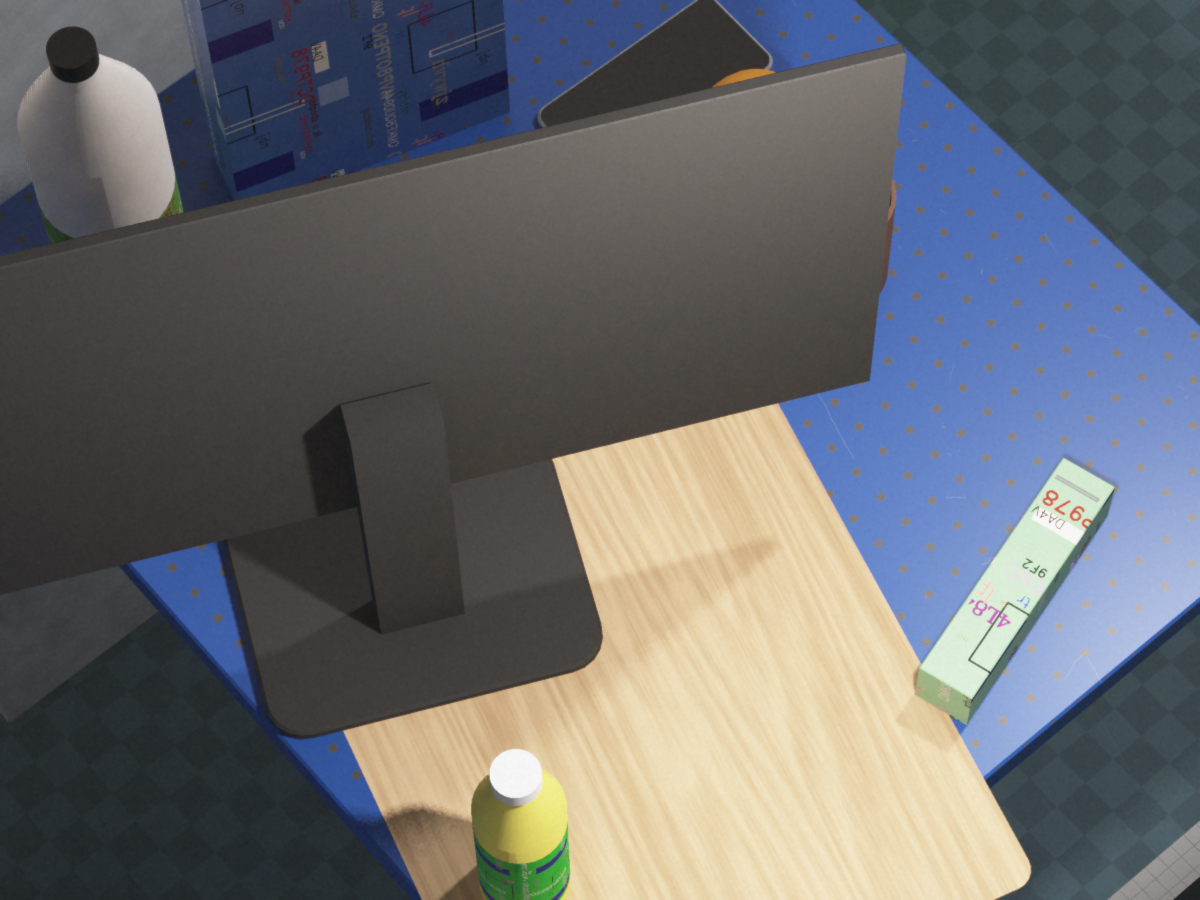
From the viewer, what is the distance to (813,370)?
2.25m

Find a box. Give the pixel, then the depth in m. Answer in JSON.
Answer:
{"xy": [1014, 591], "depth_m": 2.329}

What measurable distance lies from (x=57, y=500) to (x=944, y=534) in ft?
1.95

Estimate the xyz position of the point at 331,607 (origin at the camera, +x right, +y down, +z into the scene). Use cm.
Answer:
(-17.2, 10.1, 236.7)

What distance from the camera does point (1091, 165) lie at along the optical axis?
3.54 m

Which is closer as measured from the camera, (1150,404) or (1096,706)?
(1150,404)

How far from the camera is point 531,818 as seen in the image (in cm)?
215.3

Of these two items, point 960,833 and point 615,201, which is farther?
point 960,833

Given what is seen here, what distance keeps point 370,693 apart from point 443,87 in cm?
42.4

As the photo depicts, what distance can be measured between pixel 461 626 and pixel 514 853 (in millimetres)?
230

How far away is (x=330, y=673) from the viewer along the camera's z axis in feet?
7.70

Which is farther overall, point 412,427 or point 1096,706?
point 1096,706

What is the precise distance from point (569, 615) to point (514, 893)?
0.21m

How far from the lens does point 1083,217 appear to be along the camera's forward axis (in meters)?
2.50

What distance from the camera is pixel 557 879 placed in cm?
223.6

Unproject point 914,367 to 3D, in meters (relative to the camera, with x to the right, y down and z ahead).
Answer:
(0.208, -0.055, 2.452)

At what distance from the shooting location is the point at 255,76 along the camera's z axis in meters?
2.38

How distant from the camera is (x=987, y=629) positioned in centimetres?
231.8
